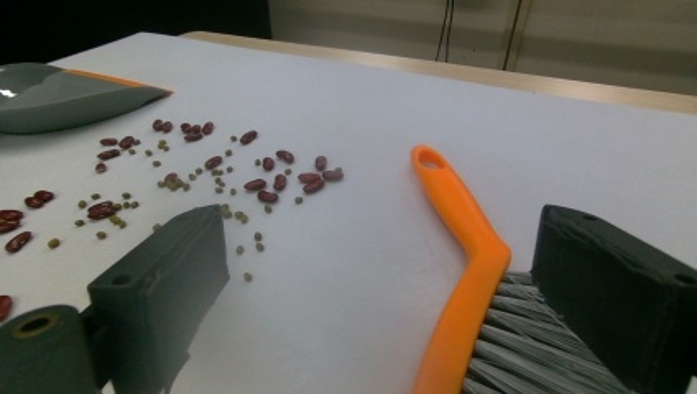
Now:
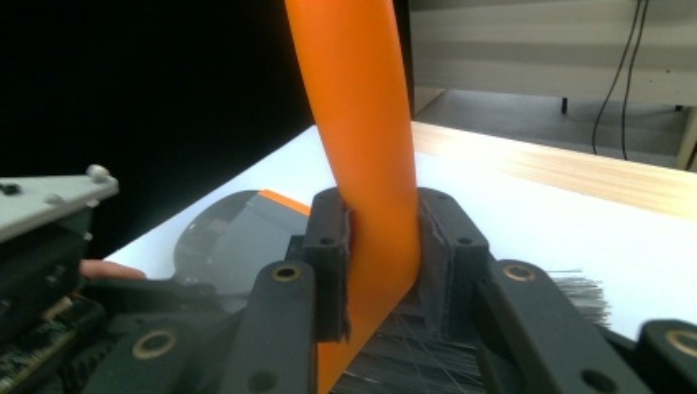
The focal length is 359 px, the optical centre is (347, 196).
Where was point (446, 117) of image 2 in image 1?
hidden
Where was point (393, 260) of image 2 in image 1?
out of view
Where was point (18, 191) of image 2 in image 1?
moved
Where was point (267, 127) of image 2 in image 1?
hidden
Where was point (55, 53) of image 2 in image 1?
out of view
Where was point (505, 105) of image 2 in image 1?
hidden
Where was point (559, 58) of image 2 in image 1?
[399, 32]
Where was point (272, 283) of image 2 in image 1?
on the gripper
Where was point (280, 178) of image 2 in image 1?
[94, 65]
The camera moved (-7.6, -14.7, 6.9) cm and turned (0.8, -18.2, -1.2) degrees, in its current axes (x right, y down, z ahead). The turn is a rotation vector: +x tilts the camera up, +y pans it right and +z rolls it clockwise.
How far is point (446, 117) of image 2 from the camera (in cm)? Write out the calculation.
Match in image 1: hidden, so can't triangulate
Estimated depth ≈ 189.2 cm
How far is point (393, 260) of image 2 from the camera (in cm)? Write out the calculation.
Match in image 1: out of view, so can't triangulate
Estimated depth ≈ 9.5 cm
